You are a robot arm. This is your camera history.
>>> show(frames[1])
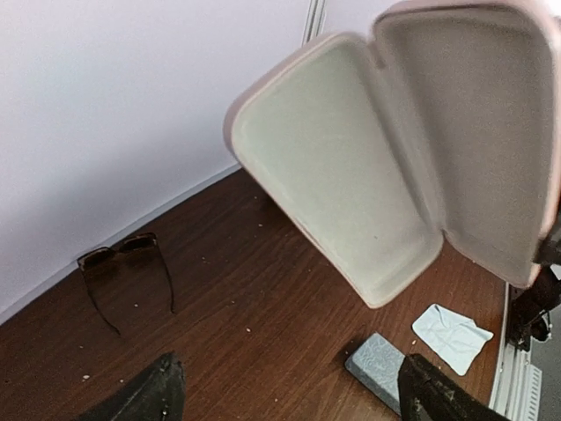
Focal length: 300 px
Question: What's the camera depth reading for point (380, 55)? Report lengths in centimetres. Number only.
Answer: 9.2

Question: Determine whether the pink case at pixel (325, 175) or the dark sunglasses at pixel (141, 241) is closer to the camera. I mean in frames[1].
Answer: pink case

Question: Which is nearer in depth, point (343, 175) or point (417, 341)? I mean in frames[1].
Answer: point (343, 175)

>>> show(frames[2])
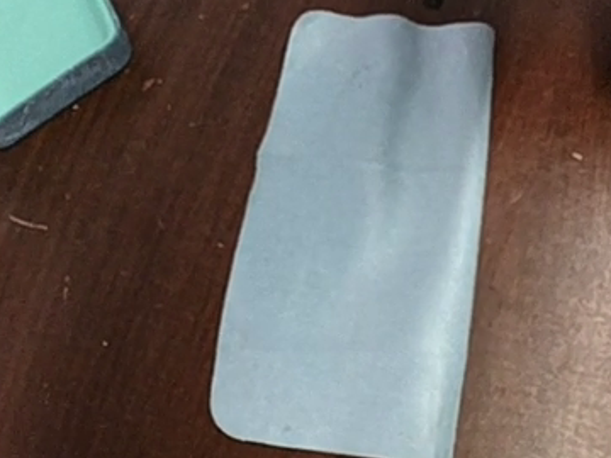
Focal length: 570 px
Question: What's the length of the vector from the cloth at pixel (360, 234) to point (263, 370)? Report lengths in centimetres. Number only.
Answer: 4.7

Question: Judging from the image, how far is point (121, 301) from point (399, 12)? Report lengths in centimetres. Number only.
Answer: 13.4

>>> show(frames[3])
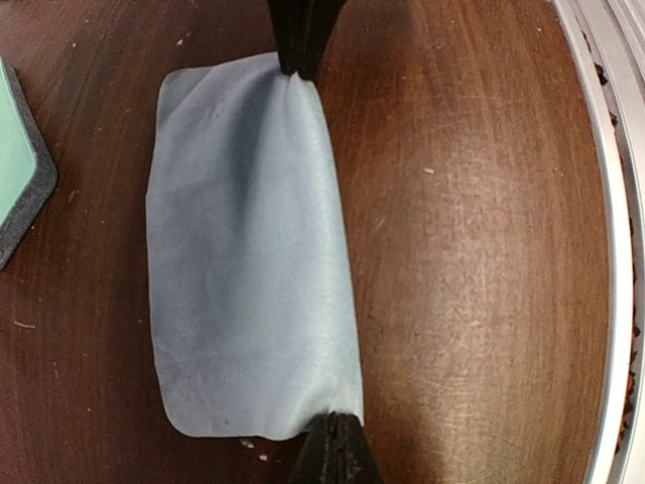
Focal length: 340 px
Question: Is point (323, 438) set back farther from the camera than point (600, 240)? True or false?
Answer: False

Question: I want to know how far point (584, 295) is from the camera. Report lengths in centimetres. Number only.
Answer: 9.7

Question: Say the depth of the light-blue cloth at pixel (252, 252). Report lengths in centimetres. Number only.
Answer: 10.4

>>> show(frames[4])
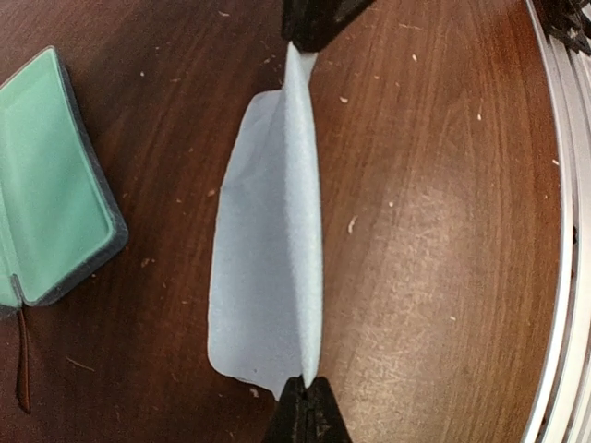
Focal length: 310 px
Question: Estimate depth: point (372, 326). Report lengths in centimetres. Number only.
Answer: 13.1

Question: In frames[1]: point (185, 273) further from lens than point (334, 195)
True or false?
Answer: True

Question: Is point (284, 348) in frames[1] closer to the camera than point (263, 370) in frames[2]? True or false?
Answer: False

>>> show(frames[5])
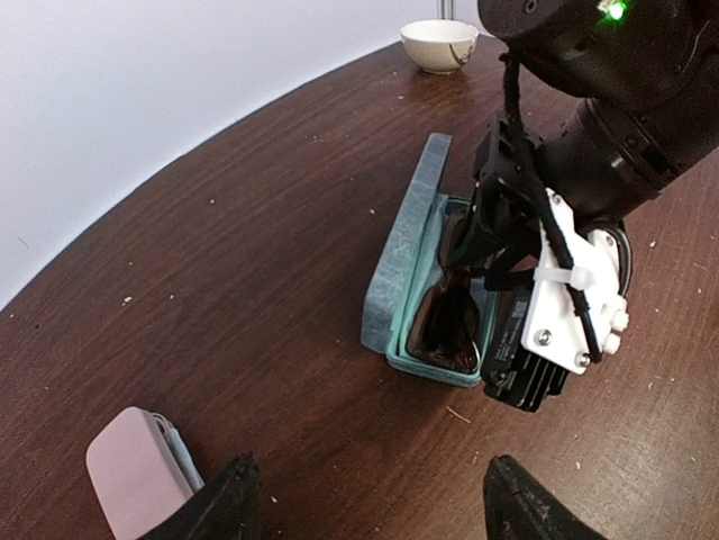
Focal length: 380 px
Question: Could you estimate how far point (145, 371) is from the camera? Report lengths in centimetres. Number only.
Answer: 27.0

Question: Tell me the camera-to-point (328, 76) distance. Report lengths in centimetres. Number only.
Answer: 53.8

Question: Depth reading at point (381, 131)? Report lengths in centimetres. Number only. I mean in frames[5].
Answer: 42.3

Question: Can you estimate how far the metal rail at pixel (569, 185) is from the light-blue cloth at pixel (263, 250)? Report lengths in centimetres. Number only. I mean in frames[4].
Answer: 20.5

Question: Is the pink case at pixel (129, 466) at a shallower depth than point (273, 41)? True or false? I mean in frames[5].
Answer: True

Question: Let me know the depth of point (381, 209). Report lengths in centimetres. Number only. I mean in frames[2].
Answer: 16.6

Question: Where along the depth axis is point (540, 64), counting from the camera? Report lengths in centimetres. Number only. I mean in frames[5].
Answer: 9.7

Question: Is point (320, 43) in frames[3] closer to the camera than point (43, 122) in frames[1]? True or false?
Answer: True

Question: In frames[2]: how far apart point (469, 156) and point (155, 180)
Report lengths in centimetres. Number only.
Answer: 10.0

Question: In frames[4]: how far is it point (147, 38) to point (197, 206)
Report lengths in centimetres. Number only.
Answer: 12.7

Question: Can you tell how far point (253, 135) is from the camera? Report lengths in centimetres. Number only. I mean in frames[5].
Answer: 45.3

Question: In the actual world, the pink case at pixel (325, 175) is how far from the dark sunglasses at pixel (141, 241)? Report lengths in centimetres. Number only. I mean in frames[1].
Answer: 44.4

